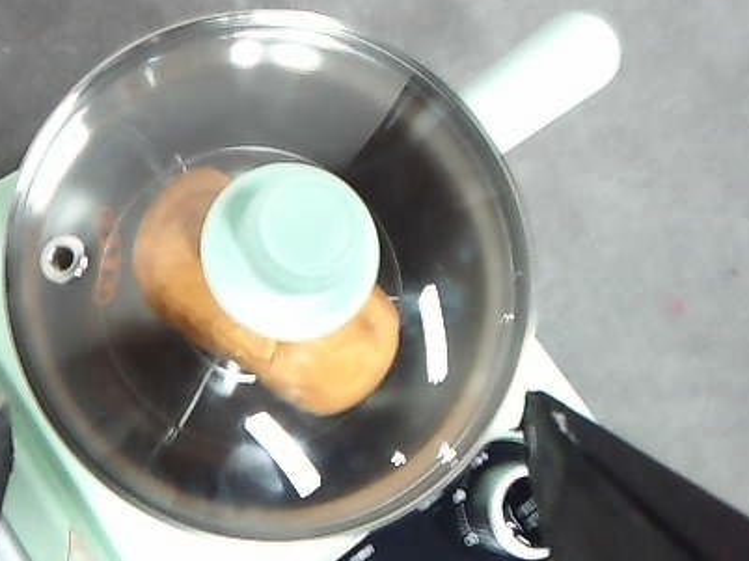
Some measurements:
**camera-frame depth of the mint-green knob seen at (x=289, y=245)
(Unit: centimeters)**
It's roughly 20.9 centimeters from the lens.

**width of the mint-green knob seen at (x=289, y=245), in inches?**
The mint-green knob seen at (x=289, y=245): about 1.9 inches.

